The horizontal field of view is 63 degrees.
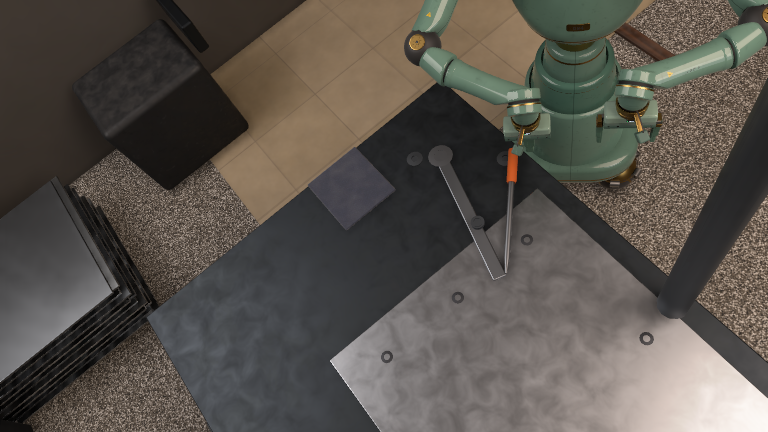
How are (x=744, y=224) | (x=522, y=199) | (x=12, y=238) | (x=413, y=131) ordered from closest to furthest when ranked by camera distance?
(x=744, y=224)
(x=522, y=199)
(x=413, y=131)
(x=12, y=238)

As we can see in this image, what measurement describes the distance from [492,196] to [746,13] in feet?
2.298

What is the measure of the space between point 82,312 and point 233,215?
0.741m

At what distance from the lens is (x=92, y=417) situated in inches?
101.25

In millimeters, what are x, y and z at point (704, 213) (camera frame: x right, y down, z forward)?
(512, -4, 1004)

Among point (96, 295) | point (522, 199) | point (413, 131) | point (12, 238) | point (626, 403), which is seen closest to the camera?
point (626, 403)

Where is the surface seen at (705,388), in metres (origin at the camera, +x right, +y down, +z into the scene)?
(0.697, 0.374, 1.362)

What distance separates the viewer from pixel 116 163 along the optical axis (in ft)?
10.226

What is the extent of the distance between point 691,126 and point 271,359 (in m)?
1.878

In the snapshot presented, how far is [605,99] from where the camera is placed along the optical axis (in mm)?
2019

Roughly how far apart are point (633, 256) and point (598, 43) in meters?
0.697

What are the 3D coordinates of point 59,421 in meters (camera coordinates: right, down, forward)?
(-1.342, 0.850, 2.599)

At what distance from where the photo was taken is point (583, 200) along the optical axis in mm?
2463

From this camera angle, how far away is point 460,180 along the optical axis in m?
1.723

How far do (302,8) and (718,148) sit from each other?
206.6 cm

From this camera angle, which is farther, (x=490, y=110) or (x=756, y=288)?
(x=490, y=110)

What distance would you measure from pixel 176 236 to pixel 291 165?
61.2 cm

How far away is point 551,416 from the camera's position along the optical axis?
141.1 centimetres

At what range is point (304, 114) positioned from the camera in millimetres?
2957

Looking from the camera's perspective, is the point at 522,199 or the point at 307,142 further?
the point at 307,142

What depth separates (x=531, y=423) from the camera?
4.643 ft

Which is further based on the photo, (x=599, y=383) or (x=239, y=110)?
(x=239, y=110)

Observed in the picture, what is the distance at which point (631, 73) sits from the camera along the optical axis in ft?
4.275
